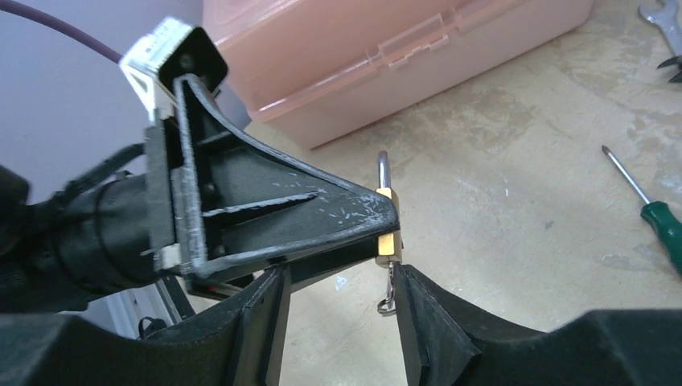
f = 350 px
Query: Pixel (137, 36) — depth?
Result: 47 cm
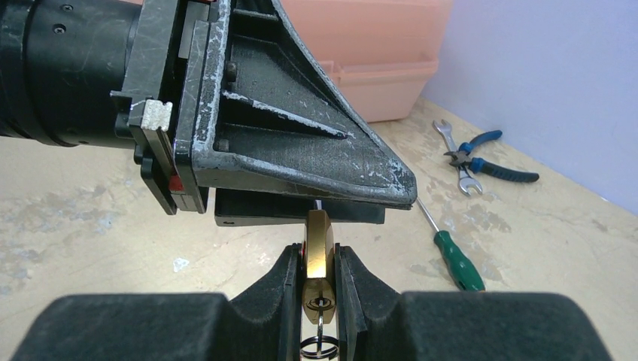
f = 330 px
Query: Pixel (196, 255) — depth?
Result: 37 cm
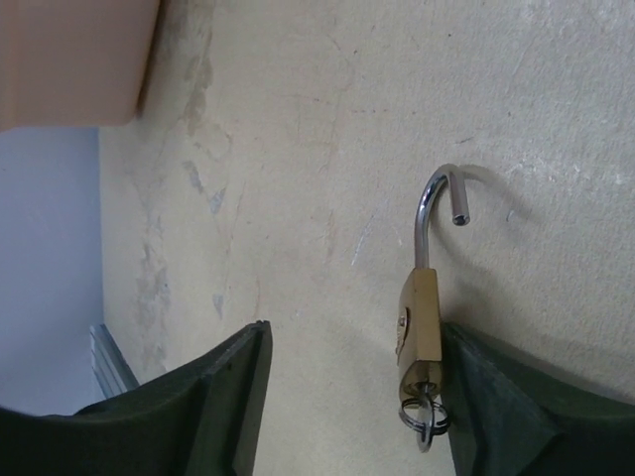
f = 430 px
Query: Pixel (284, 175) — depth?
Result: 23 cm
